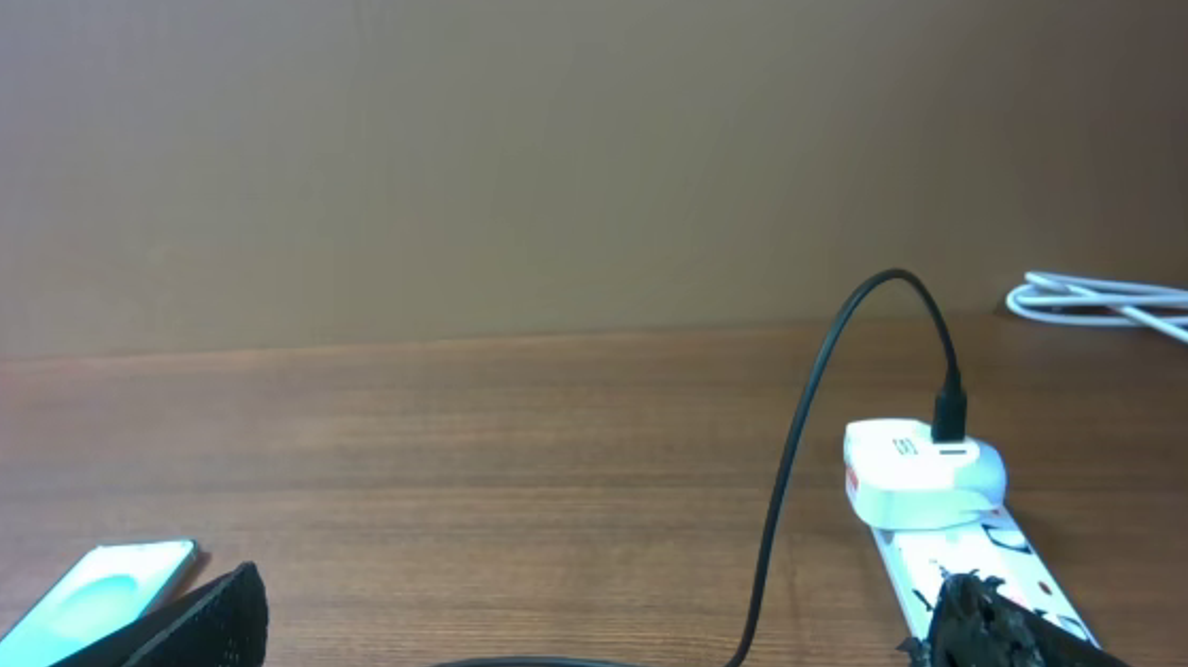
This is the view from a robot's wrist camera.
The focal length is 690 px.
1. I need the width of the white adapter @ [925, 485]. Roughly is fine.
Probably around 7 cm.
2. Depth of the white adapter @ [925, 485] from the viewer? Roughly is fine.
Maybe 32 cm.
